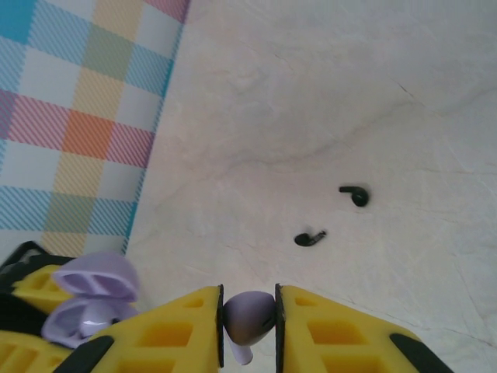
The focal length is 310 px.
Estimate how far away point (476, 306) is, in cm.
20.4
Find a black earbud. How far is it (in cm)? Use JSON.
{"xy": [359, 196], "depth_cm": 27.0}
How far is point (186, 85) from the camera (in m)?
0.593
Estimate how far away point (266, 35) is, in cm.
42.6
